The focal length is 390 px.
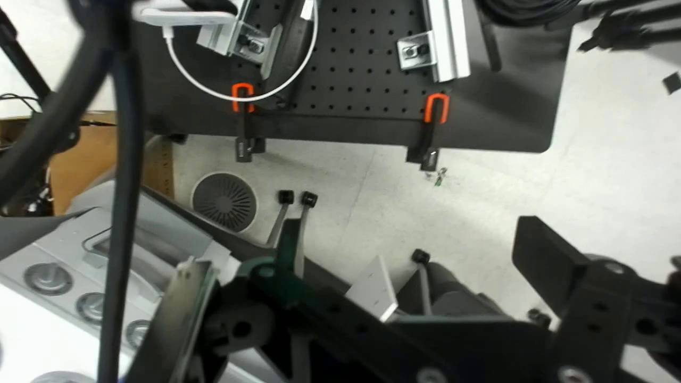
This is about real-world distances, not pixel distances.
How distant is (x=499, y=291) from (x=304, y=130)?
116.9cm

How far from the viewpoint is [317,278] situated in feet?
3.001

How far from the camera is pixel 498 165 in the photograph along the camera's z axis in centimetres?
131.2

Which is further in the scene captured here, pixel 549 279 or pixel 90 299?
pixel 90 299

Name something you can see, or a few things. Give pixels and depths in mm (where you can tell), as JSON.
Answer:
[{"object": "dark cable", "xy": [127, 185]}, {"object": "black clamped table", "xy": [362, 79], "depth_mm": 532}]

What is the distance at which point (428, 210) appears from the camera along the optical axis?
4.449 ft

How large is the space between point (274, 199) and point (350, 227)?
0.284 m

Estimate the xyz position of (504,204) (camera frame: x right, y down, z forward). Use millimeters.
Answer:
(566, 44, 1345)

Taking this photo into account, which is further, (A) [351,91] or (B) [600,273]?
(A) [351,91]

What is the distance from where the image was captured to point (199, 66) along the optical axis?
53.4cm

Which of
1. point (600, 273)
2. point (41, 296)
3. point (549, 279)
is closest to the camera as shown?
point (600, 273)

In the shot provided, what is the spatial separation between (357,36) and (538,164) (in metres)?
1.021

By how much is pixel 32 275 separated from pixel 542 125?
2.361 feet

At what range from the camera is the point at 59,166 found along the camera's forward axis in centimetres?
95.4

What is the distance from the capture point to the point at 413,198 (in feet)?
4.418

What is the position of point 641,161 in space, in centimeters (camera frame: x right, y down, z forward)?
(99.9, -10.1, 129.5)

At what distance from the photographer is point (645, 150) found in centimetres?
128.6

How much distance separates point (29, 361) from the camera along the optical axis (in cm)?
50.2
